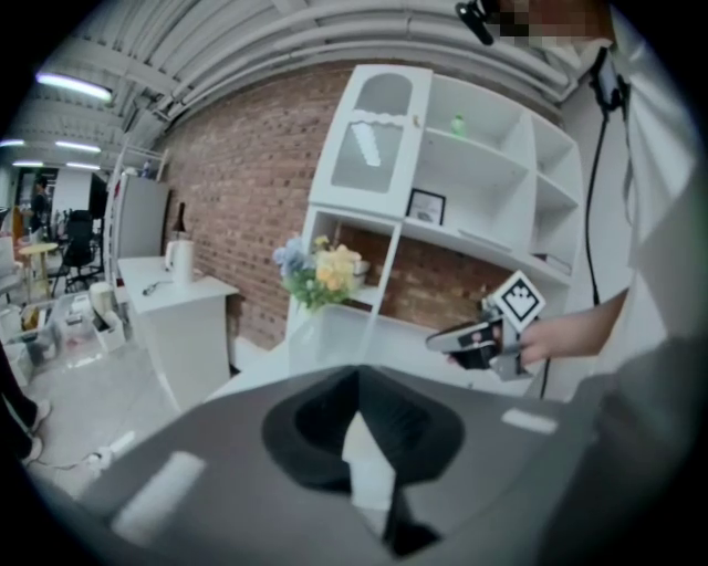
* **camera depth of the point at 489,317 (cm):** 21.1
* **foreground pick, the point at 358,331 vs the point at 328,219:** point at 358,331
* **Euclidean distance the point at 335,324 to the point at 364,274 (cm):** 27.7
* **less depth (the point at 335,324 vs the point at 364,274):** point at 335,324
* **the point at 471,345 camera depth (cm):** 21.6
